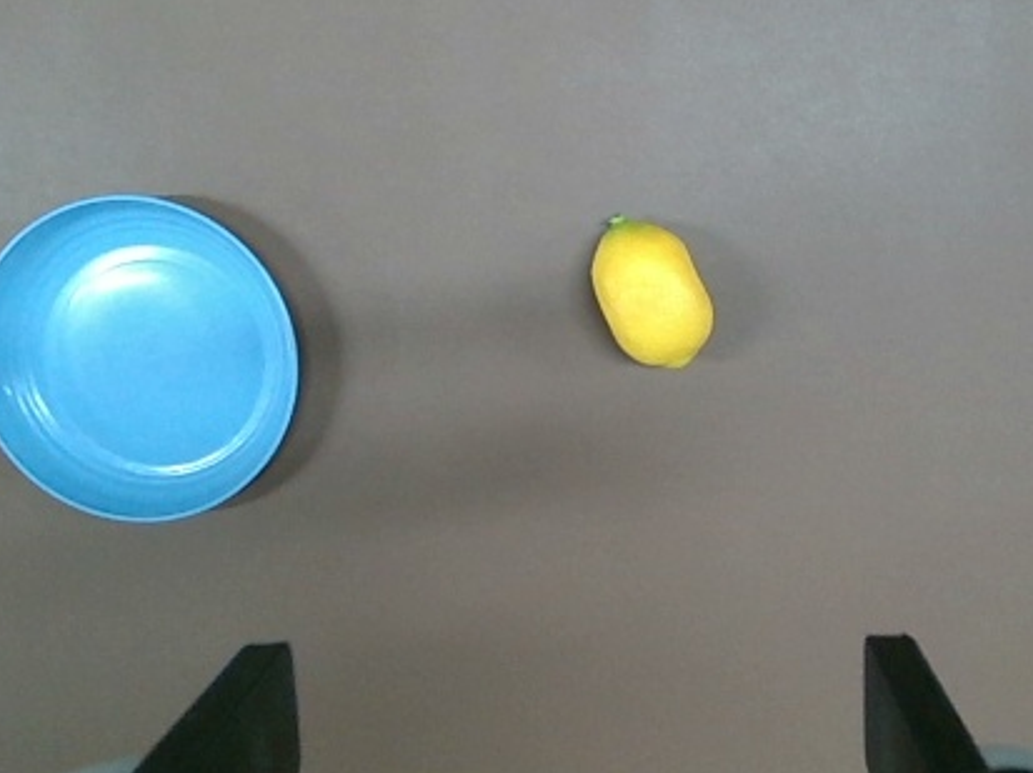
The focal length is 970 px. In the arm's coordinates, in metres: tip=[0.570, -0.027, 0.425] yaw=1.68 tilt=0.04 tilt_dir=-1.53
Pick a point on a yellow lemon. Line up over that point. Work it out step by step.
Yellow lemon: pixel (651, 291)
Where the gripper would land: (645, 331)
Gap right in the picture ≈ 0.004 m
Gap up in the picture ≈ 0.023 m
Picture right, in the arm's axes = (cos(yaw), sin(yaw)) = (cos(1.68), sin(1.68)) = (-0.109, 0.994)
Picture up, in the arm's axes = (-sin(yaw), cos(yaw)) = (-0.994, -0.109)
Move = gap right · picture right + gap up · picture up = 0.004 · (-0.109, 0.994) + 0.023 · (-0.994, -0.109) = (-0.023, 0.001) m
Goal = tip + move = (0.570, -0.027) + (-0.023, 0.001) = (0.547, -0.026) m
Distance to move = √((-0.023)² + 0.001²) = 0.023 m
Already lined up (within 0.02 m)? 0.023 ≥ 0.02, so no
